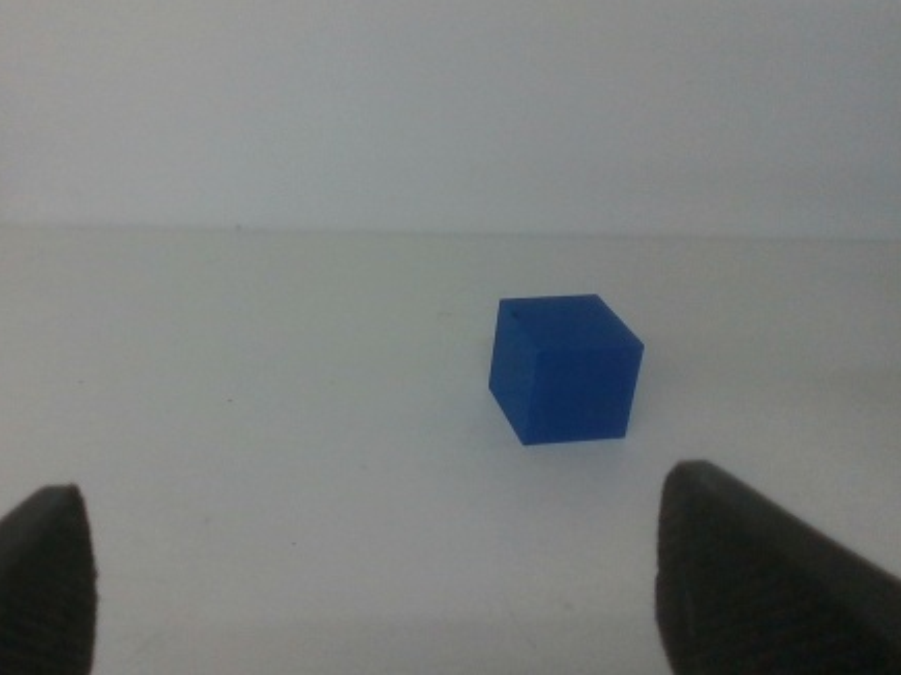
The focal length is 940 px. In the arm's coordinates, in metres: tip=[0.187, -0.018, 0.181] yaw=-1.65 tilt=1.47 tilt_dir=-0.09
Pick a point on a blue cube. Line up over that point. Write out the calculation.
Blue cube: at (566, 367)
Spot straight below the gripper: below the image
Gap right in the image ≈ 0.099 m
Gap up in the image ≈ 0.272 m
Image right, in the arm's axes = (cos(yaw), sin(yaw)) = (cos(-1.65), sin(-1.65)) = (-0.079, -0.997)
Image up, in the arm's axes = (-sin(yaw), cos(yaw)) = (0.997, -0.079)
Move = gap right · image right + gap up · image up = 0.099 · (-0.079, -0.997) + 0.272 · (0.997, -0.079) = (0.263, -0.120) m
Goal = tip + move = (0.187, -0.018) + (0.263, -0.120) = (0.450, -0.138) m
Distance to move = √(0.263² + (-0.120)²) = 0.289 m
Lined up before moving (within 0.02 m)? 0.289 ≥ 0.02, so no
